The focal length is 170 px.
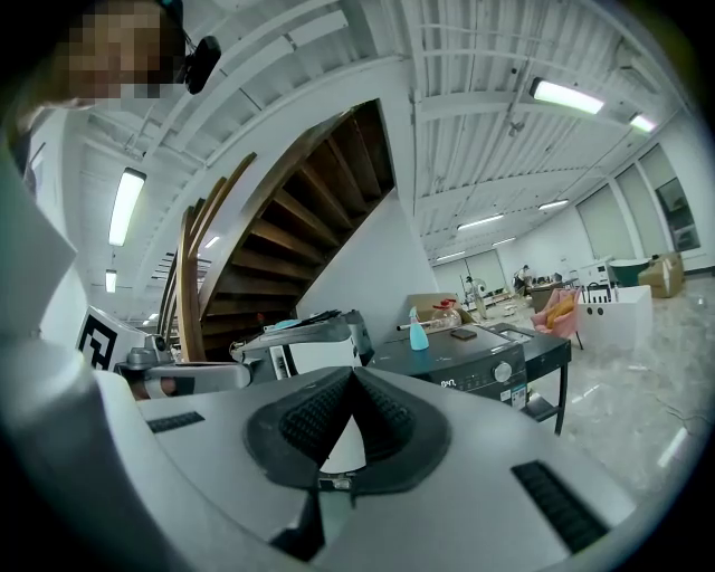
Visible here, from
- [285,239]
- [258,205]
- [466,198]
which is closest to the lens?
[258,205]

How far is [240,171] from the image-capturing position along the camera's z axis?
0.999 metres

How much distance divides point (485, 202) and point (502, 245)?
217.2 centimetres

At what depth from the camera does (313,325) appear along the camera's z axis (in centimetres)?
89.7

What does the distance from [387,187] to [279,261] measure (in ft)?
5.442

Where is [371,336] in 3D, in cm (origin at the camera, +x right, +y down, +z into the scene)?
(17.3, 68.2, 203.1)

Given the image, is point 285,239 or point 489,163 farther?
point 489,163

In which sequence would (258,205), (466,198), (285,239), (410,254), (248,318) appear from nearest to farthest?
(258,205)
(285,239)
(248,318)
(410,254)
(466,198)

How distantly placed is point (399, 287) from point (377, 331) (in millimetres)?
613

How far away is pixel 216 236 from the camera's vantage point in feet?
3.872

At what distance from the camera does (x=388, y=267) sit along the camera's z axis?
209.5cm

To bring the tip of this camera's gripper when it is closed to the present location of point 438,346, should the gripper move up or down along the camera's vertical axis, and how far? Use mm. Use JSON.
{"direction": "down", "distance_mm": 248}

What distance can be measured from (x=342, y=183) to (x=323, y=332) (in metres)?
1.361

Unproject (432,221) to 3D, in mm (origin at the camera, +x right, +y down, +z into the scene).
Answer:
(1836, -1483, 3748)

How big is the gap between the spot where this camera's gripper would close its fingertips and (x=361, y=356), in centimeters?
151.1

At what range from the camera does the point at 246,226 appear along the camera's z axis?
98.6cm

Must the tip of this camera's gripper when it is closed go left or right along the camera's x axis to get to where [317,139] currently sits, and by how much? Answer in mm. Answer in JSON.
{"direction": "left", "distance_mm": 256}

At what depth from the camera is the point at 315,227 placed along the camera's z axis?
1.576 m

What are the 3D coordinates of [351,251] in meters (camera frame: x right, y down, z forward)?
(-0.082, -0.401, 2.165)

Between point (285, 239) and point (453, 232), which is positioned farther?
point (453, 232)

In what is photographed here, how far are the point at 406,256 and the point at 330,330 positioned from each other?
1551 millimetres

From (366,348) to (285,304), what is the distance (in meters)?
1.301

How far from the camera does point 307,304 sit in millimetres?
2250

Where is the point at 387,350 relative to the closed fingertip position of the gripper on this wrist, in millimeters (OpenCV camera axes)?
(170, 323, 774)

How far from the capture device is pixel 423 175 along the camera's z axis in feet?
6.865

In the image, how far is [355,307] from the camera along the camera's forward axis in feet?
6.914

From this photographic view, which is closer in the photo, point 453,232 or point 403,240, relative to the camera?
point 403,240
